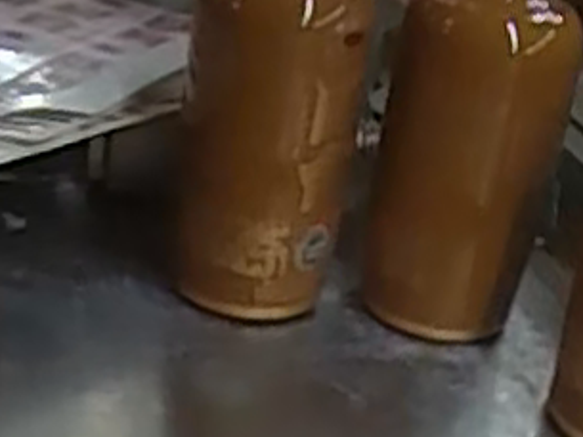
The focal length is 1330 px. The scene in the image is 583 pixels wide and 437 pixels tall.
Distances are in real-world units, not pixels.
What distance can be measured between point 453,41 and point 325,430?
0.663 ft

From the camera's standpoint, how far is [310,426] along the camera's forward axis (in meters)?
0.578

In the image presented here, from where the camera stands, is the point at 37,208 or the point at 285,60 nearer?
the point at 285,60

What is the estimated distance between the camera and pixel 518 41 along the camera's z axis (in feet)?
2.075

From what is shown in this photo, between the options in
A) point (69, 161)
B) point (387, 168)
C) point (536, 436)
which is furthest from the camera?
point (69, 161)

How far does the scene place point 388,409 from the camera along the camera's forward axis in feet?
1.977

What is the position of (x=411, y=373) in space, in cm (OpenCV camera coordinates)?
(5.7, 7.4, 62.9)

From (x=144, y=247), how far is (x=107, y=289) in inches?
5.27

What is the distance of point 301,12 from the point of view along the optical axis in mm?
633

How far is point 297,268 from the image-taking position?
64.9cm

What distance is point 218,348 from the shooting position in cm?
62.3

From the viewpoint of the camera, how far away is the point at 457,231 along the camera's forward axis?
649 millimetres

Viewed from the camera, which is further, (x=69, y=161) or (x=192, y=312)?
(x=69, y=161)

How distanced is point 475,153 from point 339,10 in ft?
0.327

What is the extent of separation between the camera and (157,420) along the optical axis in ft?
1.841

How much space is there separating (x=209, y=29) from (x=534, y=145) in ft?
0.561

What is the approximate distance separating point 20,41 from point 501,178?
0.928 feet

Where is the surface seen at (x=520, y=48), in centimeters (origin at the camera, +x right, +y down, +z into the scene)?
(10.9, -8.0, 63.2)

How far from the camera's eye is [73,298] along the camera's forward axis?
0.658 metres

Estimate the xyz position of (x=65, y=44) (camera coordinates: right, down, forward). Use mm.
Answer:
(-128, -99, 760)

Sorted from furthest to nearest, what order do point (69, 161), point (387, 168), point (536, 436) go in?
point (69, 161) > point (387, 168) > point (536, 436)

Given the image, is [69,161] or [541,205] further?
[69,161]

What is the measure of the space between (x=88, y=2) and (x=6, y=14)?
0.258 ft
